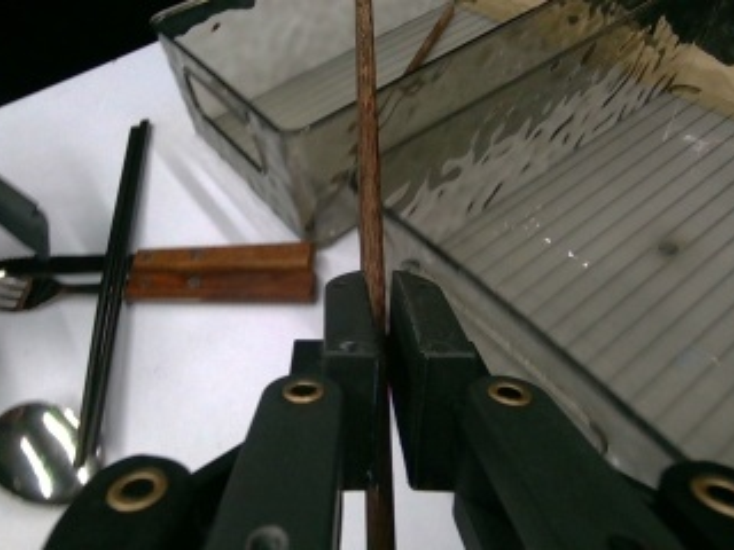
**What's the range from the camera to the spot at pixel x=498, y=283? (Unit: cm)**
around 24.2 cm

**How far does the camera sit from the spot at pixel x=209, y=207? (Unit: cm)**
around 28.9 cm

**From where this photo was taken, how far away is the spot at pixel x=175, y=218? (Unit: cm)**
around 28.5 cm

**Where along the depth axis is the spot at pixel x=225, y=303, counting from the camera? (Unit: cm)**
around 24.6 cm

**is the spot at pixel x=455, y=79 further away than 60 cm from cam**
nope

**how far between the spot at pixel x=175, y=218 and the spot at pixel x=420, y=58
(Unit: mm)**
around 207 mm

